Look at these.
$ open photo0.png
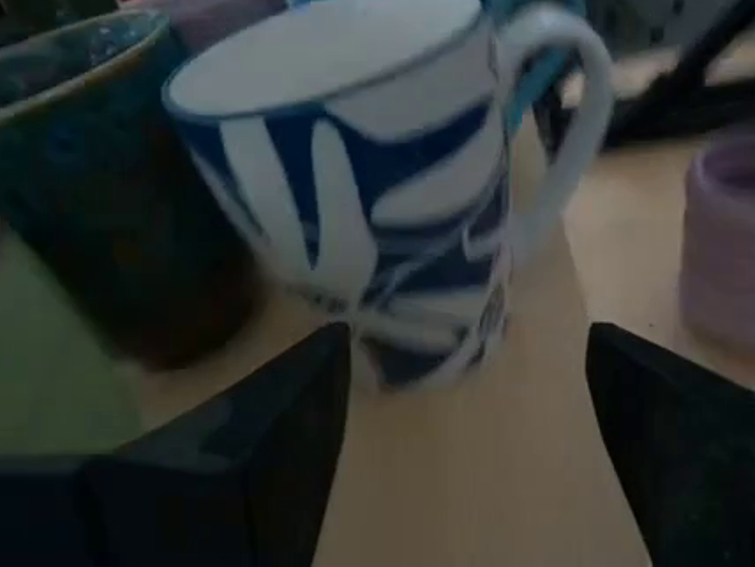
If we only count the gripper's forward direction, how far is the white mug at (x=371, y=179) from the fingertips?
2.5 cm or so.
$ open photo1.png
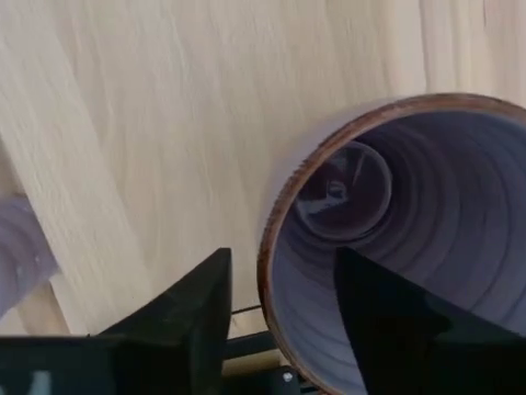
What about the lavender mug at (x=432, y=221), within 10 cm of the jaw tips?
yes
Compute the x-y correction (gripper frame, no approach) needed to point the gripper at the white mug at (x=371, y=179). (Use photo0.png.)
Slide 2.2 cm left and 2.9 cm up.
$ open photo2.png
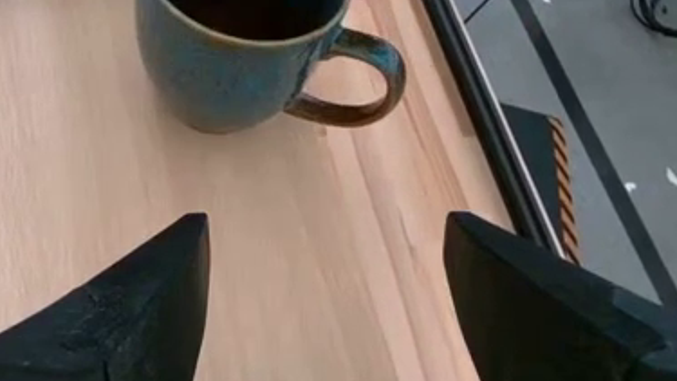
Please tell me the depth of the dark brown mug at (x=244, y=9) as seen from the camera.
30.3 cm or so.
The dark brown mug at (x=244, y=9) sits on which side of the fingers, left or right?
Left.
